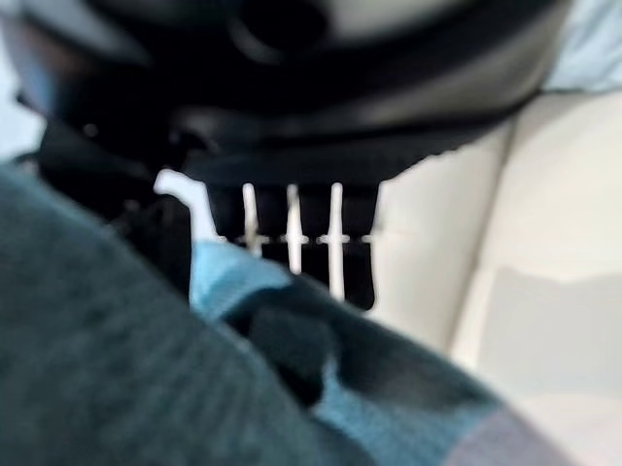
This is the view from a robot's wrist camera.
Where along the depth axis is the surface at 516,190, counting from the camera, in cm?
45 cm
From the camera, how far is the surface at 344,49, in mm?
45 mm
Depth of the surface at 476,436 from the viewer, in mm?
62 mm
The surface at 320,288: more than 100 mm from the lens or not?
No
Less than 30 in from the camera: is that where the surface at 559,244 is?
Yes
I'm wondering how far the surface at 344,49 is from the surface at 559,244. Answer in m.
0.43 m
